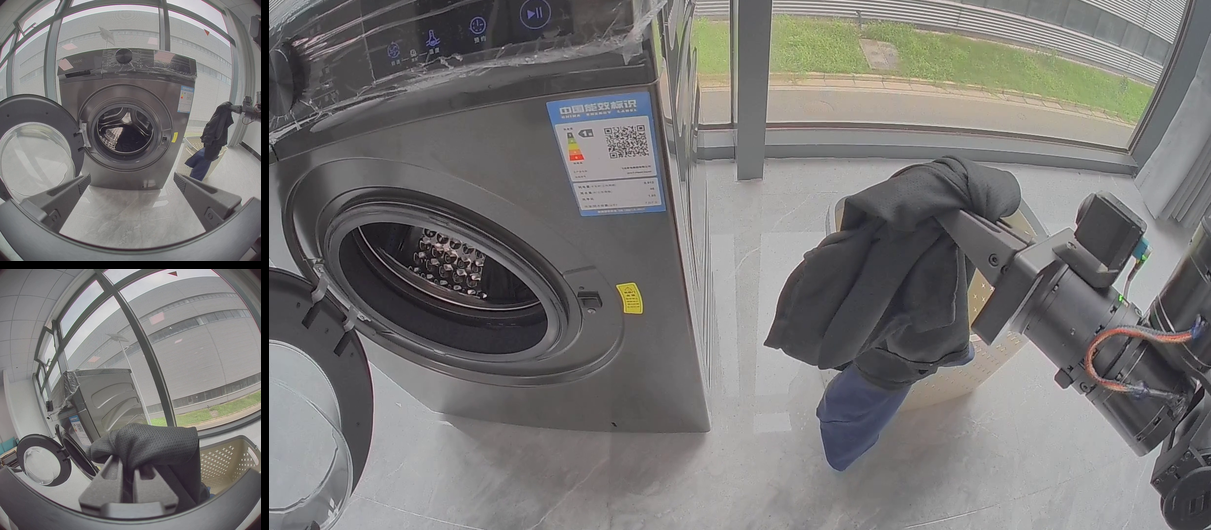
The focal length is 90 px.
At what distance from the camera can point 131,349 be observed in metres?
0.817

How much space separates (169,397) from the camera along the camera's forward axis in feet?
2.595

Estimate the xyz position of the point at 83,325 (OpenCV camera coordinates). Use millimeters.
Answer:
(-713, -1136, 994)

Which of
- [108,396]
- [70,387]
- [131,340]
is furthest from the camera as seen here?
[131,340]

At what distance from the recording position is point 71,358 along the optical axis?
1285 millimetres

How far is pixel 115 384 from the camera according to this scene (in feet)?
1.232

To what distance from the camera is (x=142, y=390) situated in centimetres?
88.9

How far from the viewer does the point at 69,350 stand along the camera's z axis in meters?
1.264

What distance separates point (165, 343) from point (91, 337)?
0.985 meters

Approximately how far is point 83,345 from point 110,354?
0.573 meters

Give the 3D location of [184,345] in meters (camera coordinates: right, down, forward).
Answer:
(0.480, -0.465, 0.626)

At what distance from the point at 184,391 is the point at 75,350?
5.449 feet

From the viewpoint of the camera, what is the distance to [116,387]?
1.221 ft

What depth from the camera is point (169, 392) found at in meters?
0.820

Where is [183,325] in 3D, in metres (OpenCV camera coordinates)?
(0.479, -0.648, 0.565)

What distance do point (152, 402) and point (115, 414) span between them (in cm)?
61.2

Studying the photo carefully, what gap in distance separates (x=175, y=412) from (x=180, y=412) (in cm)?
5.1

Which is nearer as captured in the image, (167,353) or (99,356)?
(167,353)

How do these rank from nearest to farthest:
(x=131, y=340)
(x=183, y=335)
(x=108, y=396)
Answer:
(x=108, y=396), (x=183, y=335), (x=131, y=340)

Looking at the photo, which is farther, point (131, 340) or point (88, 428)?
point (131, 340)

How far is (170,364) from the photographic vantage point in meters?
0.735

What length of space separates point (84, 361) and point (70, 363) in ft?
1.484

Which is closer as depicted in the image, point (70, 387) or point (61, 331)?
point (70, 387)
